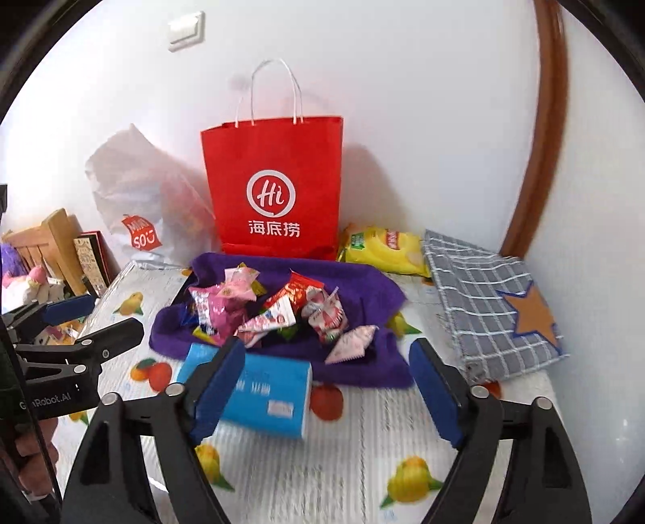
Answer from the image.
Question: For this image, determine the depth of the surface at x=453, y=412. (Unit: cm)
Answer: 6.9

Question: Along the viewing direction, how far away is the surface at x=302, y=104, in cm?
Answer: 39.0

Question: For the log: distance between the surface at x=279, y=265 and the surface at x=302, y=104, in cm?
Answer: 31.1

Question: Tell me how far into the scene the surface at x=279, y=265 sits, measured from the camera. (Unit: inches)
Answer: 17.3

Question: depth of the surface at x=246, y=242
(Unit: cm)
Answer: 44.3

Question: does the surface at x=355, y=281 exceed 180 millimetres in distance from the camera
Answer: yes

